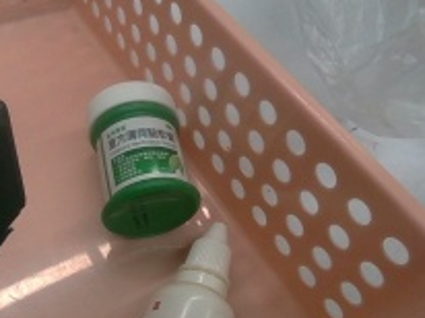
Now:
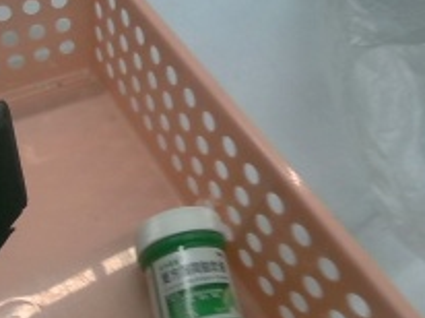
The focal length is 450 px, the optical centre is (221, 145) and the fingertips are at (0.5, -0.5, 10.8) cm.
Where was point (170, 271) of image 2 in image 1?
[116, 137]
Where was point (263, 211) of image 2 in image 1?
[225, 93]
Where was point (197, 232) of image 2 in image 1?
[145, 103]
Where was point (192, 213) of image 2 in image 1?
[143, 87]
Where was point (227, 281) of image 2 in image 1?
[176, 151]
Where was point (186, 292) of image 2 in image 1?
[131, 153]
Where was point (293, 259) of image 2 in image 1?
[254, 135]
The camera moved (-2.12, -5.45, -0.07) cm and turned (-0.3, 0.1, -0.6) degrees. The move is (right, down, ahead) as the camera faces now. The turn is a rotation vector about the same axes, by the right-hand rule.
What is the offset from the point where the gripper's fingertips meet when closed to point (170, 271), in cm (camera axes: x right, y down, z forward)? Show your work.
Same point in image 1: (116, 137)
Lens distortion: small
With the camera's turn undone = (116, 137) rotated by (0.3, -0.1, 0.6) degrees = (115, 134)
Disparity in y = 134 − 271 = -137 px
Pixels from centre = 134 − 145 = -11 px
Depth = (focal length × move down − pixels from centre × move ahead) ÷ disparity = (450 × (-5.45) − (-11) × (-0.07)) ÷ (-137) = (-2452.5 − 0.77) ÷ (-137) = -2453.27 ÷ (-137) = 17.9 cm
Right of the camera = (x − centre x) × depth ÷ focal length = (170 − 221) × 17.9 ÷ 450 = -2.0 cm
Down from the camera = (y − centre y) × depth ÷ focal length = (271 − 145) × 17.9 ÷ 450 = 5.0 cm
From the fingertips = (right, down, depth) − fingertips = (-2.0, 5.0, 17.9) − (0.5, -0.5, 10.8) = (-2.5, 5.5, 7.1) cm
Would the fingertips close on that exact spot? no
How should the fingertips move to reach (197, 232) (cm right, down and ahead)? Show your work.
Same point in image 1: (145, 103)
Lens distortion: small
With the camera's turn undone = (145, 103) rotated by (0.3, -0.1, 0.6) degrees = (145, 100)
Disparity in y = 100 − 232 = -132 px
Pixels from centre = 100 − 145 = -45 px
Depth = (focal length × move down − pixels from centre × move ahead) ÷ disparity = (450 × (-5.45) − (-45) × (-0.07)) ÷ (-132) = (-2452.5 − 3.15) ÷ (-132) = -2455.65 ÷ (-132) = 18.6 cm
Right of the camera = (x − centre x) × depth ÷ focal length = (197 − 221) × 18.6 ÷ 450 = -1.0 cm
Down from the camera = (y − centre y) × depth ÷ focal length = (232 − 145) × 18.6 ÷ 450 = 3.6 cm
From the fingertips = (right, down, depth) − fingertips = (-1.0, 3.6, 18.6) − (0.5, -0.5, 10.8) = (-1.5, 4.1, 7.8) cm
Would the fingertips close on that exact spot? no
